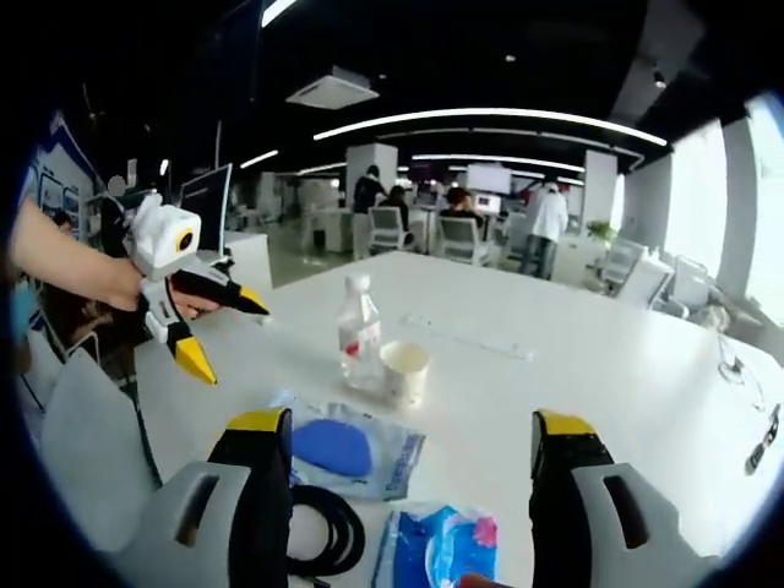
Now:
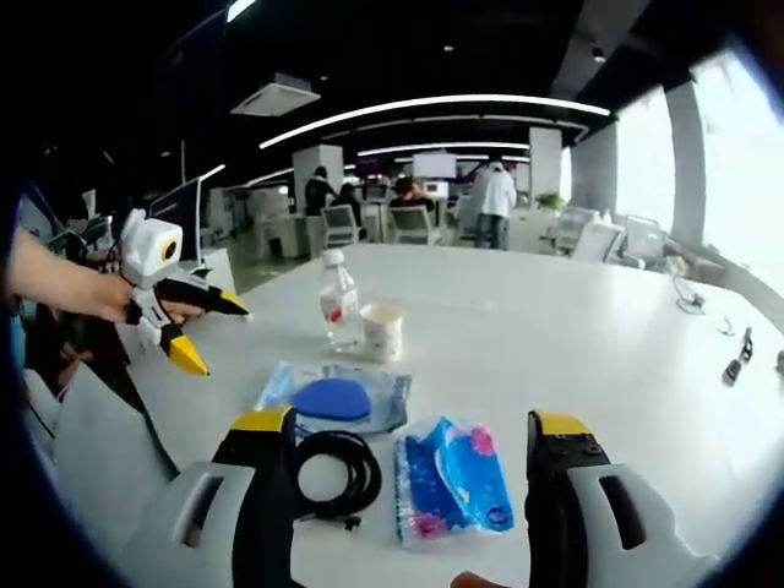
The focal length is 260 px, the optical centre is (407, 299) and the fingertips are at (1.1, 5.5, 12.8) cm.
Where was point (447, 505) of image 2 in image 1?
out of view
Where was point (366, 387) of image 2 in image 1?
[371, 441]
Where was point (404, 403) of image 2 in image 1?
[409, 473]
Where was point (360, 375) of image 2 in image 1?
[368, 424]
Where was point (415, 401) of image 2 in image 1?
[421, 476]
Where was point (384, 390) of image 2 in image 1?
[390, 448]
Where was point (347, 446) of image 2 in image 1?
[334, 505]
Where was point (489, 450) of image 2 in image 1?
[491, 540]
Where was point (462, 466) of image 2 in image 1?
[456, 557]
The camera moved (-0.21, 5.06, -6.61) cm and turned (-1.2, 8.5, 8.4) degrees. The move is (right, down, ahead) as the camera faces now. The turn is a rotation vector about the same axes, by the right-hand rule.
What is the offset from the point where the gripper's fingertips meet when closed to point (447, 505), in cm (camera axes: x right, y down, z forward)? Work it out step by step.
Match in image 1: out of view, so can't triangulate
Estimated depth ≈ 16.9 cm
Right of the camera ≈ 3.5 cm
Down from the camera ≈ 17.7 cm
From the fingertips = (right, down, depth) − fingertips = (3.5, 17.7, 16.9) − (1.1, 5.5, 12.8) = (2.4, 12.2, 4.1) cm
Would closing now pinch that exact spot? no
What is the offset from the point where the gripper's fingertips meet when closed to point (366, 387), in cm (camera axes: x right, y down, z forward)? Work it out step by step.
Match in image 1: (371, 441)
Lens distortion: too large to triangulate
Estimated depth ≈ 34.7 cm
Right of the camera ≈ -5.6 cm
Down from the camera ≈ 12.4 cm
From the fingertips = (right, down, depth) − fingertips = (-5.6, 12.4, 34.7) − (1.1, 5.5, 12.8) = (-6.7, 6.9, 21.9) cm
Would closing now pinch that exact spot? no
